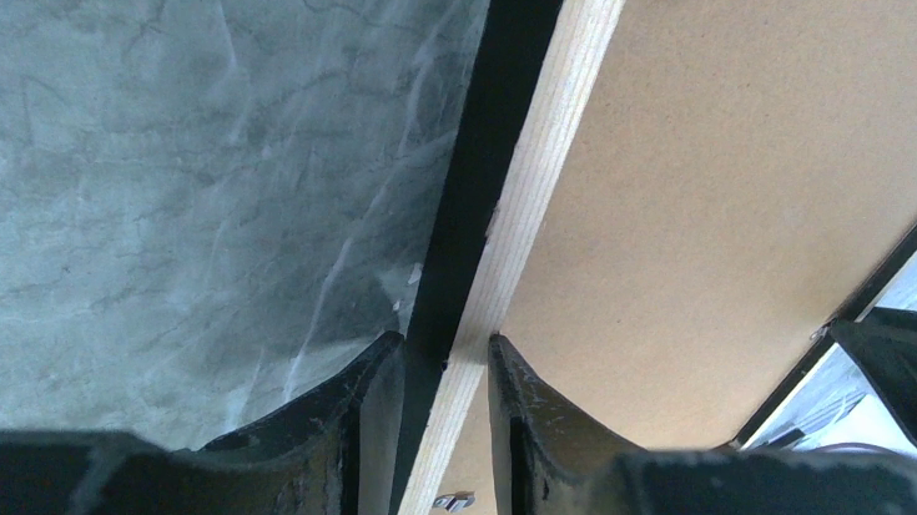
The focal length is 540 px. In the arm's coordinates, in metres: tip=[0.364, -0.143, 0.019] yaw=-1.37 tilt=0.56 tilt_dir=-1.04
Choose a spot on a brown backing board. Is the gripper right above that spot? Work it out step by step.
Brown backing board: pixel (789, 119)
Spot straight below the gripper: (444, 342)
Error right in the picture ≈ 0.125 m
Error up in the picture ≈ 0.038 m
Picture right, in the arm's axes = (cos(yaw), sin(yaw)) = (cos(-1.37), sin(-1.37)) = (0.199, -0.980)
Picture up, in the arm's axes = (-sin(yaw), cos(yaw)) = (0.980, 0.199)
Move = error right · picture right + error up · picture up = 0.125 · (0.199, -0.980) + 0.038 · (0.980, 0.199) = (0.062, -0.115) m
New position = tip + move = (0.364, -0.143) + (0.062, -0.115) = (0.426, -0.258) m
Length of the move = √(0.062² + (-0.115)²) = 0.131 m
Lined up (within 0.02 m)? 0.131 ≥ 0.02, so no
